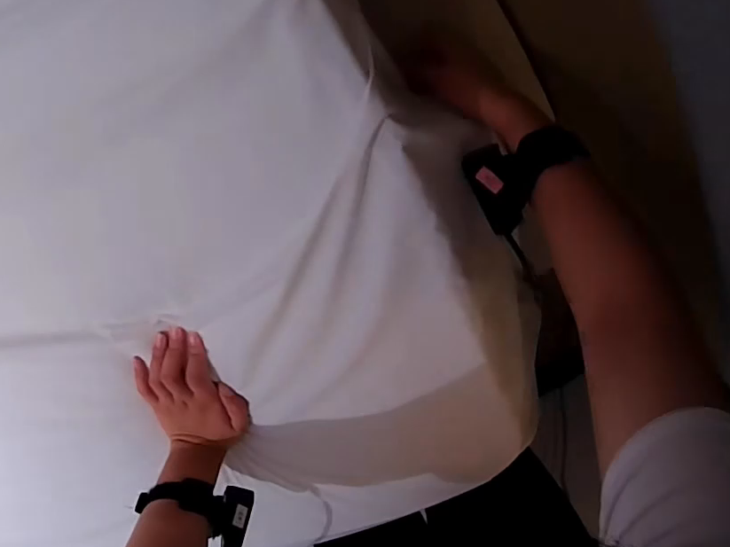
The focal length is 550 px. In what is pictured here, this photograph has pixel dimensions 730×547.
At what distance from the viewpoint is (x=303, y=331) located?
17.31 inches

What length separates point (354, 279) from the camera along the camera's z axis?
414 mm

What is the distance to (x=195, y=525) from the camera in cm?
43.0

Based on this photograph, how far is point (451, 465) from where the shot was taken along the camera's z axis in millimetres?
543

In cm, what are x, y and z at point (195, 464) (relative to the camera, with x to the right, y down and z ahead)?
(-16.0, 19.7, 50.5)

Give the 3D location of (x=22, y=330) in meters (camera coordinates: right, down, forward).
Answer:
(-0.312, 0.065, 0.433)

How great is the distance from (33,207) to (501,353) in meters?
0.41

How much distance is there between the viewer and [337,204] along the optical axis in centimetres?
37.3

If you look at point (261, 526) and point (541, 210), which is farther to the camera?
point (261, 526)

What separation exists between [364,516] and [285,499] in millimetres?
92

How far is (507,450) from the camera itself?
53.6 centimetres

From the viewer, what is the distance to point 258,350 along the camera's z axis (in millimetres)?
454

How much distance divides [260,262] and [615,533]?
0.979 feet

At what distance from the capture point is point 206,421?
49.0 cm

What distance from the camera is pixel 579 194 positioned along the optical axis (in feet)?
1.27

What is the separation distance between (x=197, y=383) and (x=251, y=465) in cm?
13.2

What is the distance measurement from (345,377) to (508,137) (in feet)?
0.82

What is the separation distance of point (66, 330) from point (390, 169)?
31.6 cm

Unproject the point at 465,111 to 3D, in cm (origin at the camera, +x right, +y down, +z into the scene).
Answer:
(9.5, -14.4, 47.9)
